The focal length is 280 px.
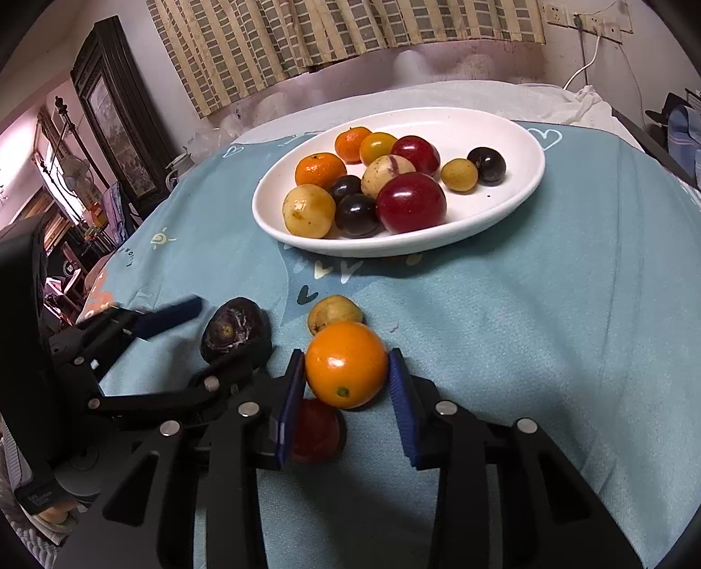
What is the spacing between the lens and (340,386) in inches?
4.02

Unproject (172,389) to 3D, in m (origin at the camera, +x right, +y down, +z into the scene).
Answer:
(-0.130, 0.076, 0.160)

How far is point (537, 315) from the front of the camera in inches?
4.49

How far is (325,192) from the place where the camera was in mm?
173

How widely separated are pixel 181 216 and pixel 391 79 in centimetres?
89.8

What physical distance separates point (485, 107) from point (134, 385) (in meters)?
0.553

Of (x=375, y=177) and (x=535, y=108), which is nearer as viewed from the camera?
(x=375, y=177)

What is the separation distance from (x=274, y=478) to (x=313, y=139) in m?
0.328

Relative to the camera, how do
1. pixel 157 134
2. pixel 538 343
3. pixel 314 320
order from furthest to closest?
pixel 157 134
pixel 314 320
pixel 538 343

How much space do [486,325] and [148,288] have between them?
0.322 m

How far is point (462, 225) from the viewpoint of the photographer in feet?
0.415

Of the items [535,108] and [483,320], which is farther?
[535,108]

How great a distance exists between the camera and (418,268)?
162 mm

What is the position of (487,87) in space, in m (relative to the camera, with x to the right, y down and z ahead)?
(0.247, -0.355, 0.355)

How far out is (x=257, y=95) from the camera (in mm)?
970

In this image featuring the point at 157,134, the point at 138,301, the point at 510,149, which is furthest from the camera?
the point at 157,134

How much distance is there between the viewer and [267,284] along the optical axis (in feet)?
0.637

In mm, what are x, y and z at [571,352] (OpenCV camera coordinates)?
(104, 32, 96)

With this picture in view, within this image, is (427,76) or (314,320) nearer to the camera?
(314,320)

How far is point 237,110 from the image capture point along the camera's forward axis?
1.040 meters

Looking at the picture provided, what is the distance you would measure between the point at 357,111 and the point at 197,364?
0.488 meters

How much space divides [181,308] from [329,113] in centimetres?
49.3

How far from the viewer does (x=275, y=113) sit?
3.379 feet
